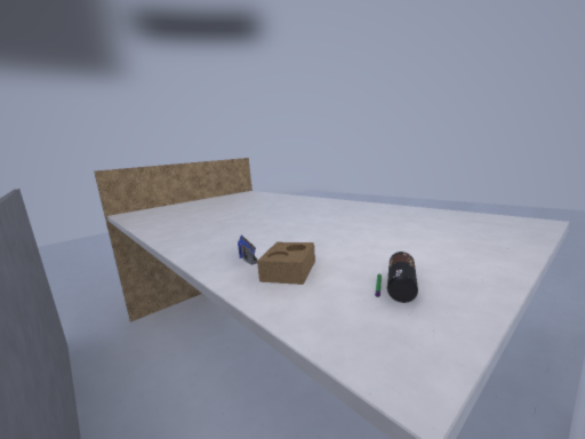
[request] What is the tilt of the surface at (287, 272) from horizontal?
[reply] 90°.
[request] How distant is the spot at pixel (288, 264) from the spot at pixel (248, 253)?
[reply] 173 mm.
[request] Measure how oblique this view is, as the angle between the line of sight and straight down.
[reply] 76°.
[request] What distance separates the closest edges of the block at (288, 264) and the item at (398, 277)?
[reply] 175 mm.
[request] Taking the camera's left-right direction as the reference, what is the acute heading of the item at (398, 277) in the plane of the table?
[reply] 70°.
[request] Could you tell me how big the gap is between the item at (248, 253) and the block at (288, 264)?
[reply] 44 mm.
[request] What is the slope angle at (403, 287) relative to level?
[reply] 90°.
